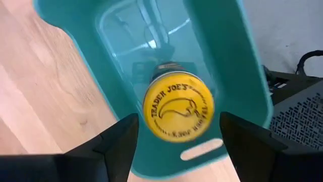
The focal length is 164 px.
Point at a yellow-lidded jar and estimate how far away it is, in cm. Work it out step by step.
Pixel: (177, 111)
Endpoints: (143, 107), (214, 107)
Apparent size = 214 − 143 = 71 px
True size ≈ 4.7 cm
Depth = focal length × true size / apparent size = 164 × 4.7 / 71 = 10.9 cm
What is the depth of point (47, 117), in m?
0.23
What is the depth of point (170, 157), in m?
0.18
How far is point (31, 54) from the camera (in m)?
0.21
